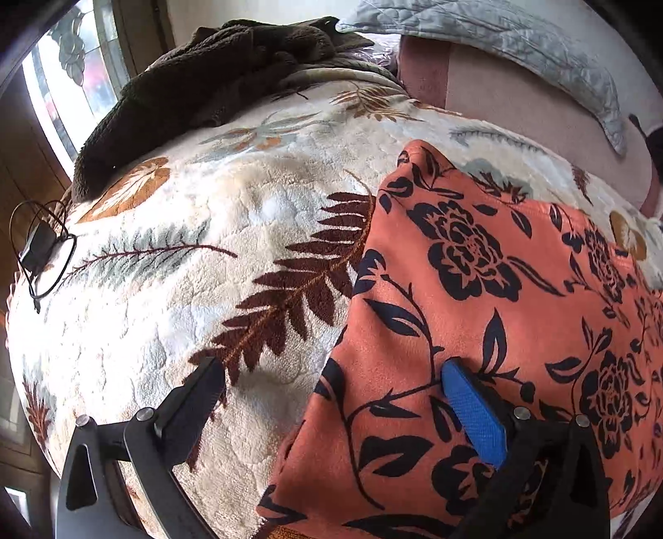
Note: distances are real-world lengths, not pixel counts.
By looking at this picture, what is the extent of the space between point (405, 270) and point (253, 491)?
131 mm

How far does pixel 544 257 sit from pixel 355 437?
0.560ft

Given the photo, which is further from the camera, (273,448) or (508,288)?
(508,288)

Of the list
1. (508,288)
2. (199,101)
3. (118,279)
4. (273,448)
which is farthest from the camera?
(199,101)

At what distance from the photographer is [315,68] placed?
37.2cm

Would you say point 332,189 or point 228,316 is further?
point 332,189

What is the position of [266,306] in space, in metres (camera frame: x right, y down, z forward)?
(-0.036, 0.020, 0.137)

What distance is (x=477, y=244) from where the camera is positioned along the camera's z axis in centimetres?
13.7

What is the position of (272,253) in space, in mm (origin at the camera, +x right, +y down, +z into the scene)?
(-36, -10, 156)

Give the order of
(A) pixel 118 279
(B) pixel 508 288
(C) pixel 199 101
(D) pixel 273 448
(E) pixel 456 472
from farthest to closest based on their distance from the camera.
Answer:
1. (C) pixel 199 101
2. (A) pixel 118 279
3. (B) pixel 508 288
4. (D) pixel 273 448
5. (E) pixel 456 472

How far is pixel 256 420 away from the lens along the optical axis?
0.332 feet

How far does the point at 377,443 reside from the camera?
0.077 metres

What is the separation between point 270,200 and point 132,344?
5.51 inches

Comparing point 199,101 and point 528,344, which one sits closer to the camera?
point 528,344

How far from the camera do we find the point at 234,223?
169 mm

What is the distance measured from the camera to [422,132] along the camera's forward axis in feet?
0.934

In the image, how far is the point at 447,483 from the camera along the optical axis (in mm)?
62

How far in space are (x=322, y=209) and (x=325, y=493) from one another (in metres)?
0.172

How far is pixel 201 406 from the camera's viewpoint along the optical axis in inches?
3.08

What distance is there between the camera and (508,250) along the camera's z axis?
13.7 centimetres

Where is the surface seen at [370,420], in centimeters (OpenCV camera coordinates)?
(1.5, 5.7, 8.4)

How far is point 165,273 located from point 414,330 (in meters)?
0.163

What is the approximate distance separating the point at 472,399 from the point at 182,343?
5.72 inches
